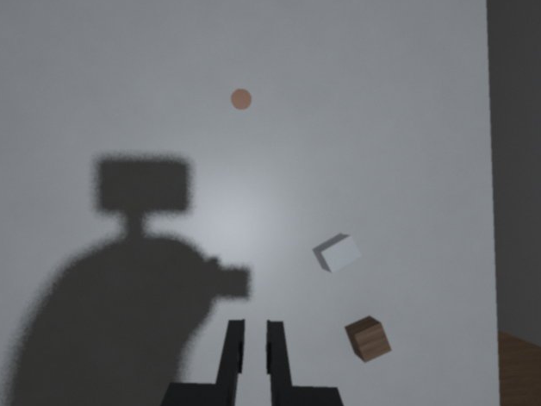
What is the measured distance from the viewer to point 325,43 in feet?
1.354

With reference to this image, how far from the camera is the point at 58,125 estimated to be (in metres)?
0.372

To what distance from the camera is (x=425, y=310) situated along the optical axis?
1.378ft

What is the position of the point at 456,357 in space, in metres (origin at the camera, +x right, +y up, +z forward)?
(0.185, -0.154, 0.423)

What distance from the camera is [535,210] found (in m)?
0.820

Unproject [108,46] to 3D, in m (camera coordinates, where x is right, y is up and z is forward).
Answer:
(-0.147, 0.142, 0.381)

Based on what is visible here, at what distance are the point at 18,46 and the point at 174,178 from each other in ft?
0.582

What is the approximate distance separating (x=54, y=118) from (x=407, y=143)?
332mm

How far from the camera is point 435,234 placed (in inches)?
16.70

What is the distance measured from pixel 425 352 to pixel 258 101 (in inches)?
11.57

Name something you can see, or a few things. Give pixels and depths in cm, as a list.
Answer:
- block (368, 339): 38.1 cm
- coin (241, 98): 39.6 cm

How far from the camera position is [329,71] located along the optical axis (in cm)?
41.2

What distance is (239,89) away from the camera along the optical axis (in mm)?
396

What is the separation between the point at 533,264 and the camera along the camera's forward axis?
32.53 inches

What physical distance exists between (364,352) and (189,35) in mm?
332
